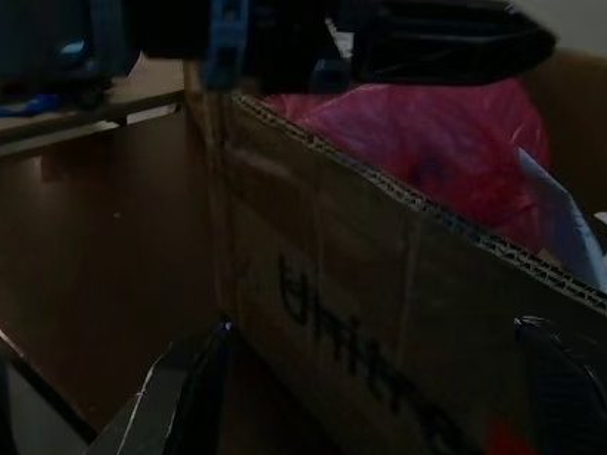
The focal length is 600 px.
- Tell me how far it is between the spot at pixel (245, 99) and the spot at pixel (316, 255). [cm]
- My estimate is 8.6 cm.
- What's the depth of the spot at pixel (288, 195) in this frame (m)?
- Depth: 0.278 m.
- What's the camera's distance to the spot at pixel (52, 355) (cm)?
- Approximately 40.8 cm.
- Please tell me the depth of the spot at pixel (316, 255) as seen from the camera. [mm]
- It's 271 mm away.
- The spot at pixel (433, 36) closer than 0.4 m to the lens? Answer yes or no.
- yes
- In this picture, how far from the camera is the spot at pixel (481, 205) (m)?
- 0.307 m, roughly.
